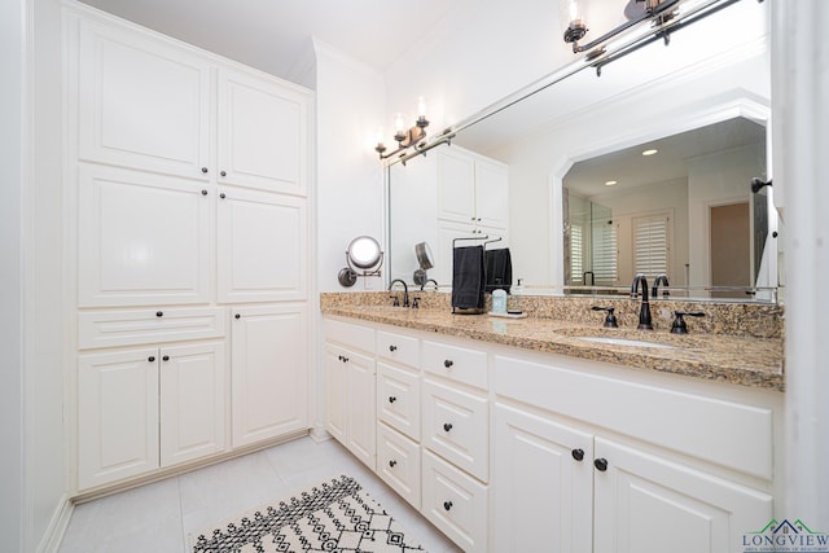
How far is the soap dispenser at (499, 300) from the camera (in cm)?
164.9
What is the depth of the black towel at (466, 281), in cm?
175.6
